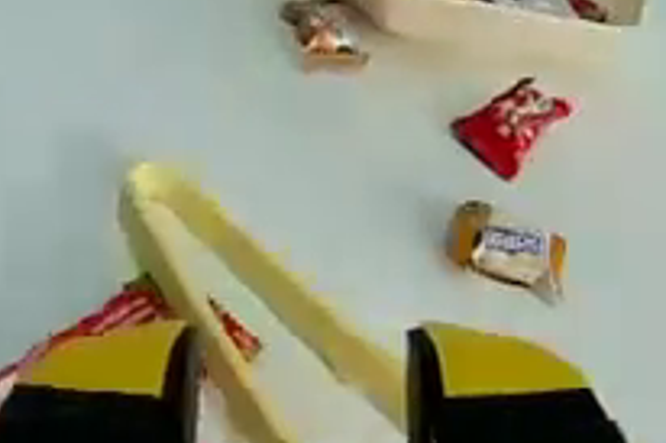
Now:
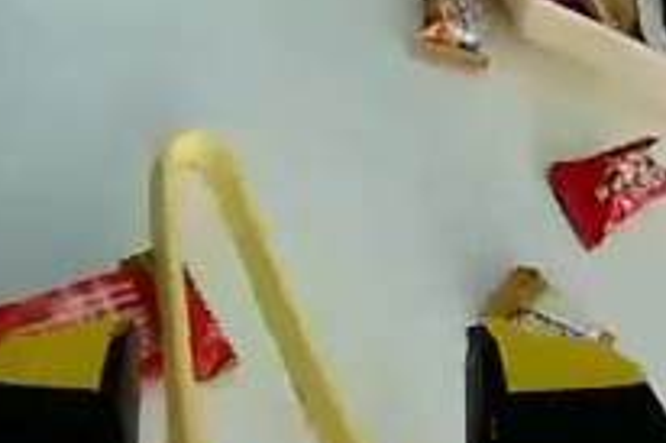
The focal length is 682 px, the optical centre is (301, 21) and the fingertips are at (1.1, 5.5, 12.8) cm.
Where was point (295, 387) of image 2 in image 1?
[317, 351]
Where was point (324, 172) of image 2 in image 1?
[264, 175]
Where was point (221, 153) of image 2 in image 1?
[179, 181]
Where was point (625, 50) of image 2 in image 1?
[483, 13]
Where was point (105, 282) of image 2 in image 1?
[118, 305]
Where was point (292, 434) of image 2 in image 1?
[335, 391]
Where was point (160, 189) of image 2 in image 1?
[136, 218]
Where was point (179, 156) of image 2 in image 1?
[141, 191]
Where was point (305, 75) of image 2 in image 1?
[215, 104]
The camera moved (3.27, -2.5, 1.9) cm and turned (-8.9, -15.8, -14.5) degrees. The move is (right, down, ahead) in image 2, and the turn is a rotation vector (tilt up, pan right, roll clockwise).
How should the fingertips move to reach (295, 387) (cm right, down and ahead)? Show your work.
Match in image 1: (317, 351)
Lens distortion: significant, but it mostly cancels in the depth
Without the rotation = (317, 351) rotated by (8.9, 15.8, 14.5) degrees = (433, 253)
Shift in x = 433 - 295 = 138 px
Pixels from centre = 433 - 301 = 132 px
Depth = (focal length × move right - pixels from centre × move ahead) / shift = (682 × 3.27 - 132 × 1.9) / 138 = (2230.14 - 250.8) / 138 = 1979.34 / 138 = 14.3 cm
Right of the camera ≈ -0.1 cm
Down from the camera ≈ 8.6 cm
From the fingertips = (right, down, depth) - fingertips = (-0.1, 8.6, 14.3) - (1.1, 5.5, 12.8) = (-1.2, 3.1, 1.5) cm
Between the fingers? no
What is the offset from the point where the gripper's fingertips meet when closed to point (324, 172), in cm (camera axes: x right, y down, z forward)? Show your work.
Match in image 1: (264, 175)
Lens distortion: small
Without the rotation = (264, 175) rotated by (8.9, 15.8, 14.5) degrees = (427, 78)
Shift in x = 427 - 324 = 103 px
Pixels from centre = 427 - 301 = 126 px
Depth = (focal length × move right - pixels from centre × move ahead) / shift = (682 × 3.27 - 126 × 1.9) / 103 = (2230.14 - 239.4) / 103 = 1990.74 / 103 = 19.3 cm
Right of the camera = (x - centre x) × depth / focal length = (324 - 301) × 19.3 / 682 = 0.7 cm
Down from the camera = (y - centre y) × depth / focal length = (172 - 21) × 19.3 / 682 = 4.3 cm
From the fingertips = (right, down, depth) - fingertips = (0.7, 4.3, 19.3) - (1.1, 5.5, 12.8) = (-0.4, -1.2, 6.5) cm
Between the fingers? no
